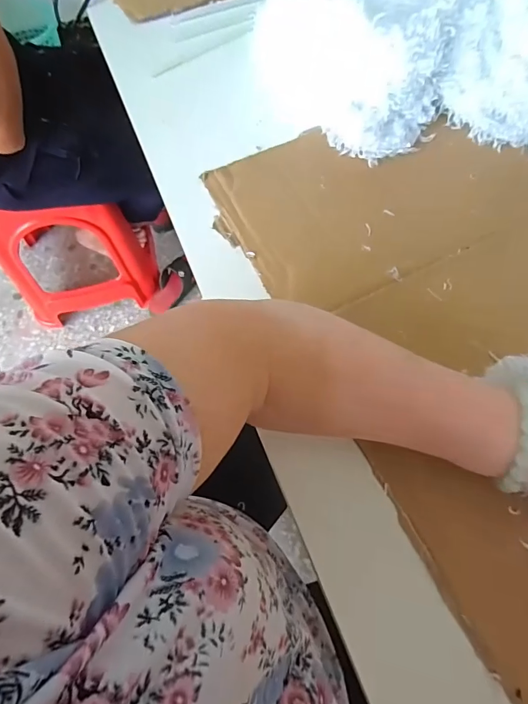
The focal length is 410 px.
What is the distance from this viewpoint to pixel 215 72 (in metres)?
0.46

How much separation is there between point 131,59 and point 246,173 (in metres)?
0.24

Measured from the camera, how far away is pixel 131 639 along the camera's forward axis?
136 mm

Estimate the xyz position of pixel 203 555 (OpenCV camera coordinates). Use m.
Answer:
(-0.026, 0.084, 0.178)

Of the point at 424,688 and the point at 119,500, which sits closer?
the point at 119,500

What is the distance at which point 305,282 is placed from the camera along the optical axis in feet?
1.15

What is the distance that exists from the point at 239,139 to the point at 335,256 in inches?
7.27

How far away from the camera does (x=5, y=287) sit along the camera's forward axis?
130.3cm

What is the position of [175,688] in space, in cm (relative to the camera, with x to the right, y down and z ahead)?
(-2.8, 10.5, 13.7)

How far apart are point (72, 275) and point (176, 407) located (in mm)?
1319

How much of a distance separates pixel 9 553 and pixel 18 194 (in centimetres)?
82.0

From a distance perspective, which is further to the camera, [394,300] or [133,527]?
[394,300]

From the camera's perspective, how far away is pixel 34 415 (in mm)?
130

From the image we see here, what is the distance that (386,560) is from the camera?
320 millimetres

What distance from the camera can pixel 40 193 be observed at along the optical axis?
2.444 ft

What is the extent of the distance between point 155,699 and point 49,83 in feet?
3.19

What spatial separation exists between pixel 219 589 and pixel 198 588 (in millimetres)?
11

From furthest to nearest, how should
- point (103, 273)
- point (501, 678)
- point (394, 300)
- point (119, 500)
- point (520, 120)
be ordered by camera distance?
point (103, 273)
point (520, 120)
point (394, 300)
point (501, 678)
point (119, 500)

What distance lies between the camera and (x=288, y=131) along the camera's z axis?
1.386 ft

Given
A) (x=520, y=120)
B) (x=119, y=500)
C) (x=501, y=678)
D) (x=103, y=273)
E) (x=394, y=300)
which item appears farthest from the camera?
(x=103, y=273)

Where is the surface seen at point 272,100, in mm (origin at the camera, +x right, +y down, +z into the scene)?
(10, -279, 431)

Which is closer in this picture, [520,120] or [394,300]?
[394,300]

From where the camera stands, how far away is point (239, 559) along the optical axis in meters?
0.19
